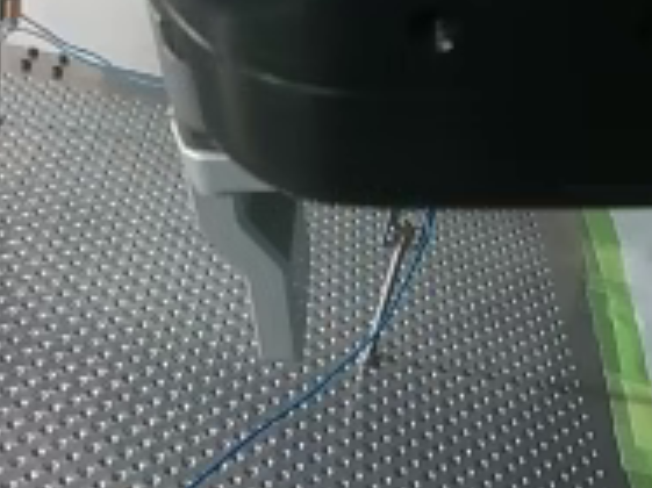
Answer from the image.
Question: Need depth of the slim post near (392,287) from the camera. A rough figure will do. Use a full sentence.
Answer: The distance between the lens and the slim post near (392,287) is 77 centimetres.

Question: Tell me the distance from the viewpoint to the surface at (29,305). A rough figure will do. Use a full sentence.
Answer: The distance between the lens and the surface at (29,305) is 77 centimetres.

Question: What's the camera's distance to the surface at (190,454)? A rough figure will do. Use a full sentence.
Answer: Along the camera's viewing axis, the surface at (190,454) is 68 centimetres out.

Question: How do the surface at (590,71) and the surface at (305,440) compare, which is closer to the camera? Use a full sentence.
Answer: Measured from the camera, the closer of the surface at (590,71) and the surface at (305,440) is the surface at (590,71).

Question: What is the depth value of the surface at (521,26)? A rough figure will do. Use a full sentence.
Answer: The surface at (521,26) is at a depth of 8 centimetres.

